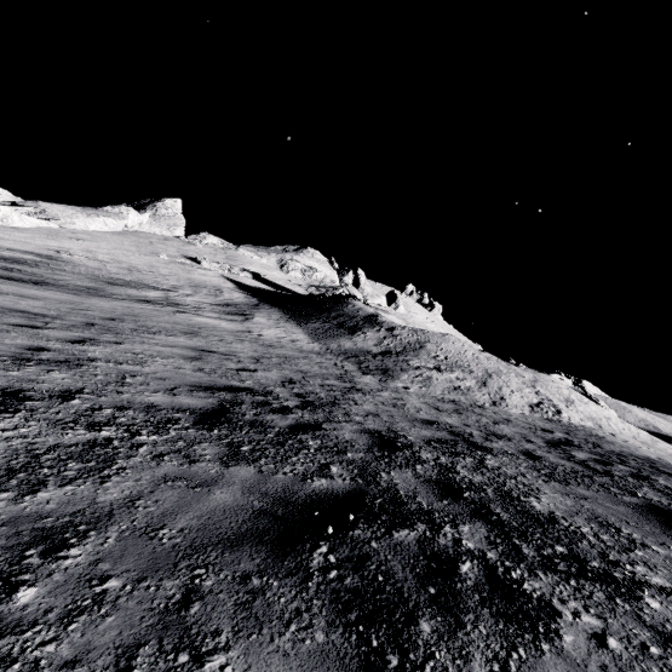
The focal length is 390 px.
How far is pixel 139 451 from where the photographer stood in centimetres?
309

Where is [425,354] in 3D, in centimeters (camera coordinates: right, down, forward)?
(469, 98, 2040)

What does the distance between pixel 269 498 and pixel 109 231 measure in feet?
138

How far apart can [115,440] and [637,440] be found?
20.8 meters

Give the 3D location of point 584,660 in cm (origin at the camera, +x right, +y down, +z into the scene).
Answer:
(104, 136, 160)

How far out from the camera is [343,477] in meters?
3.31

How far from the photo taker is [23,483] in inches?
88.1

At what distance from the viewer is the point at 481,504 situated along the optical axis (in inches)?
128

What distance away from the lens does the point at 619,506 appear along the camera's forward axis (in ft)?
13.9

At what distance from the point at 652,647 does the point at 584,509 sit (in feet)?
7.51

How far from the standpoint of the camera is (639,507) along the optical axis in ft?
14.4

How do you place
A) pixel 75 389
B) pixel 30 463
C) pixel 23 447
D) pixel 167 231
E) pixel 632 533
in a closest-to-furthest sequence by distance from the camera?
pixel 30 463 < pixel 23 447 < pixel 632 533 < pixel 75 389 < pixel 167 231

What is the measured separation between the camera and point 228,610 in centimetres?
152

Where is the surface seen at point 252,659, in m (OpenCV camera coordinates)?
(-0.29, 1.12, 1.32)

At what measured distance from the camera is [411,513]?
9.16ft

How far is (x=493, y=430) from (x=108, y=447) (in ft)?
27.5

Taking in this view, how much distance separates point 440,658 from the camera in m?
1.48

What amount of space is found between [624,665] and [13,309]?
10.9 m

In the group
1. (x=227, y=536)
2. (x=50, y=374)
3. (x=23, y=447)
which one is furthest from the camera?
(x=50, y=374)

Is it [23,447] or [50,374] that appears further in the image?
[50,374]

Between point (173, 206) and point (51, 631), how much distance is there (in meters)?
57.7

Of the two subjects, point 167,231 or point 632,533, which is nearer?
point 632,533

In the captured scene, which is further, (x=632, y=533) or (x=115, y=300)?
(x=115, y=300)
